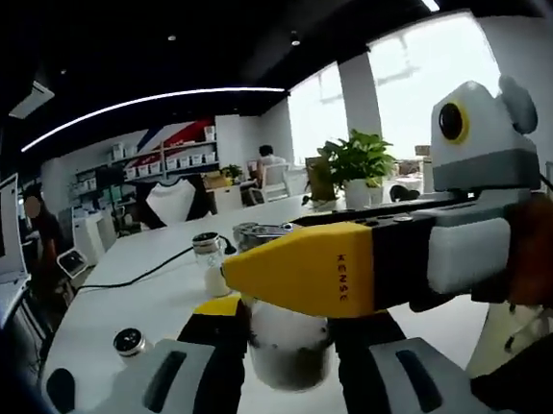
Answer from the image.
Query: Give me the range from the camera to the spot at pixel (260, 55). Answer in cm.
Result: 263.0 cm
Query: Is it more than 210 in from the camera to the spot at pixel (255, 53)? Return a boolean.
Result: False
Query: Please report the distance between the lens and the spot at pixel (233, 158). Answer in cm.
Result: 512.1 cm
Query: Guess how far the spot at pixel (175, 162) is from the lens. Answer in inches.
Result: 177.4 in
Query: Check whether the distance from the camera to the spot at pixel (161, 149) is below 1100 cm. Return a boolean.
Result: True
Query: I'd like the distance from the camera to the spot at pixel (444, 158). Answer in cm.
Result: 9.3 cm
